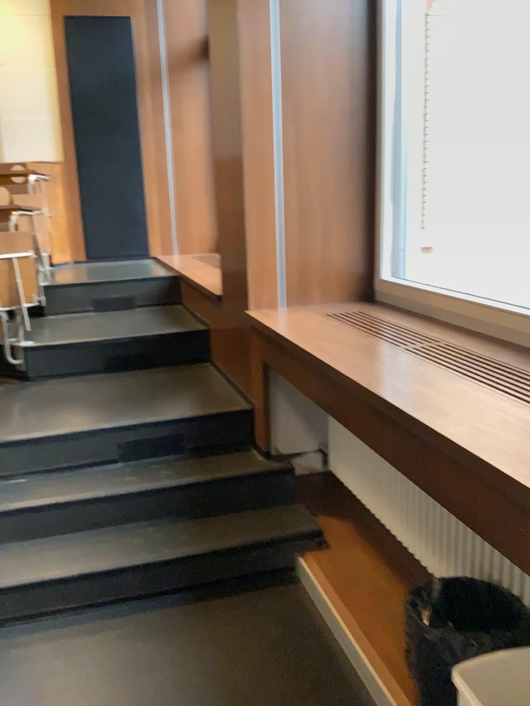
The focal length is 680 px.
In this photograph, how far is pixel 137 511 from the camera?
2.84 meters

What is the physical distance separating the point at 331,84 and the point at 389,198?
1.88 feet

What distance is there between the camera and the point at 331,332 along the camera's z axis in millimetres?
2608

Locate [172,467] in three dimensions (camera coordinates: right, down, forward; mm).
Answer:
(-418, 513, 3065)

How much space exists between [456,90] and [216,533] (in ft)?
7.29

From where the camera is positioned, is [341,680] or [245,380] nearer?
[341,680]

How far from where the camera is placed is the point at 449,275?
3.30 metres

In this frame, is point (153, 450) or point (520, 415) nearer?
point (520, 415)

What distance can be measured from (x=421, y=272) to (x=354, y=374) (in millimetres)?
1358

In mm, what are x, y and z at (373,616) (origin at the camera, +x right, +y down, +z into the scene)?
(362, 883, 2305)

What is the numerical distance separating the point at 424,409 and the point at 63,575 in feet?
5.02

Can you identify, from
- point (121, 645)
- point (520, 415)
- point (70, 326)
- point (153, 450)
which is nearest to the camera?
point (520, 415)

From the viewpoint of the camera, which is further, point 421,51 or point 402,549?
point 421,51

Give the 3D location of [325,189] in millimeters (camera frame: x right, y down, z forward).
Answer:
(274, -745, 3084)

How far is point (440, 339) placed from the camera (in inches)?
96.0

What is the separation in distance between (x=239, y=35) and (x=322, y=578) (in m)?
2.40

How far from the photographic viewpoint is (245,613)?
2497mm

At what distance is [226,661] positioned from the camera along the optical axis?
88.1 inches

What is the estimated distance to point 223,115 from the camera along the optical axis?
3540 millimetres

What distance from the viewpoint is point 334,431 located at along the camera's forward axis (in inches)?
130

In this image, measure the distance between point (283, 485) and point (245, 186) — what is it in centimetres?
137

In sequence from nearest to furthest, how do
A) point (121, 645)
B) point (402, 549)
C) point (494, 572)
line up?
point (494, 572) < point (121, 645) < point (402, 549)

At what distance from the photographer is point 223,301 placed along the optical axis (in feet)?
12.9
